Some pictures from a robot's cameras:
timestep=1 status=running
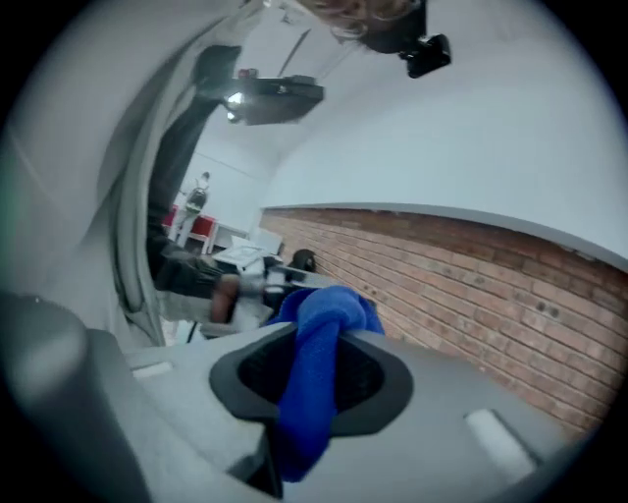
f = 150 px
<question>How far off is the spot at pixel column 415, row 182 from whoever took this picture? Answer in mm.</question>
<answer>approx. 600 millimeters</answer>
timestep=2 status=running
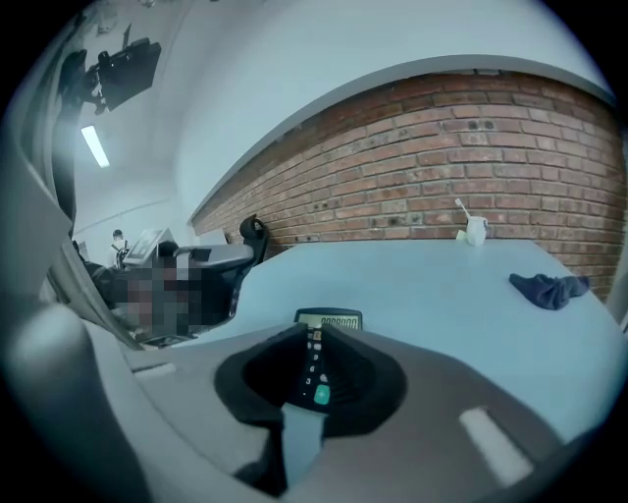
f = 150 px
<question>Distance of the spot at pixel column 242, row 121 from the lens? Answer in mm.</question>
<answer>approx. 736 millimeters</answer>
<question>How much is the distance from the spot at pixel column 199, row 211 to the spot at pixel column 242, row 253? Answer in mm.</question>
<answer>approx. 2870 millimeters</answer>
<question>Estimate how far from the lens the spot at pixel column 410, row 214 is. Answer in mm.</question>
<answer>approx. 567 millimeters</answer>
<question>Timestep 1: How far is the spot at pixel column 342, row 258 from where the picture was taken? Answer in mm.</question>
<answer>approx. 1047 millimeters</answer>
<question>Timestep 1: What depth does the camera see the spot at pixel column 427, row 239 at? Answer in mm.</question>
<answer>approx. 623 millimeters</answer>
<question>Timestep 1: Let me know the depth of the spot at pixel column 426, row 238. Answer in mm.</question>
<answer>approx. 627 millimeters</answer>
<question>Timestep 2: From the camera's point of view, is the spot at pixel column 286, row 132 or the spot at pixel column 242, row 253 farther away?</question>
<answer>the spot at pixel column 286, row 132</answer>
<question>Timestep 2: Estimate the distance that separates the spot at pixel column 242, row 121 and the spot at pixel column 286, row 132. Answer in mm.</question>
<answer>approx. 360 millimeters</answer>
